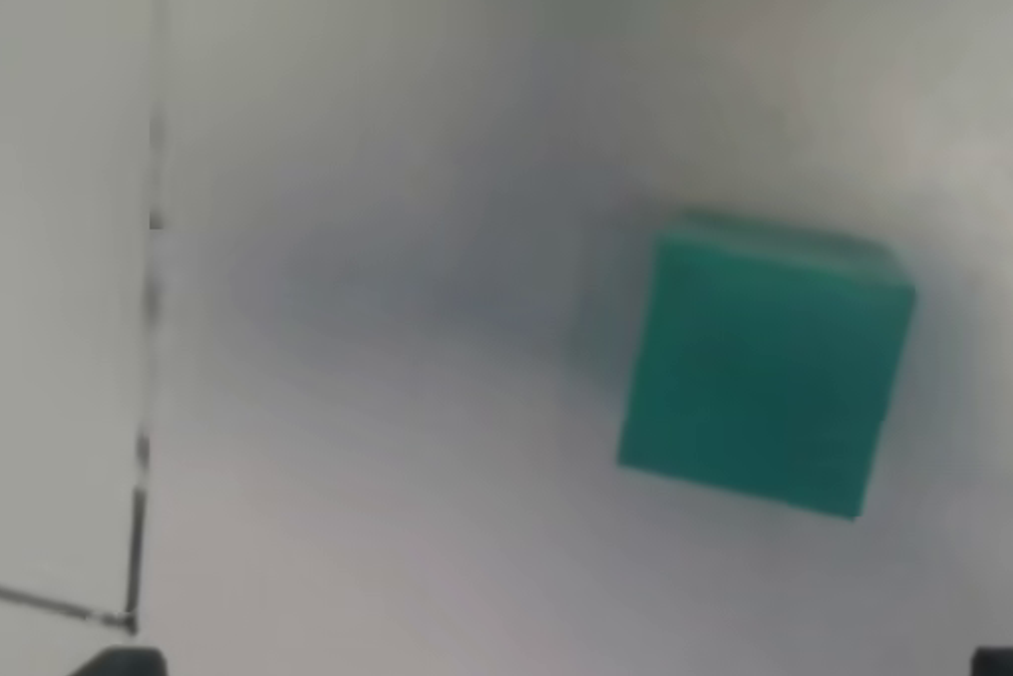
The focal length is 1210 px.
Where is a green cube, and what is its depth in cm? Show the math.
Position in the image: (766, 365)
Endpoints: (643, 329), (891, 388)
Size in the image = sqrt((891 - 643)**2 + (388 - 329)**2) = 255 px
Actual size ~ 3.9 cm
Distance from the camera = focal length * actual size / size in the image = 1210 * 3.9 / 255 = 18.5 cm
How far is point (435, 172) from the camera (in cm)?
23.1
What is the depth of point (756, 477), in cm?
19.7
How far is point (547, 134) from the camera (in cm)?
22.4
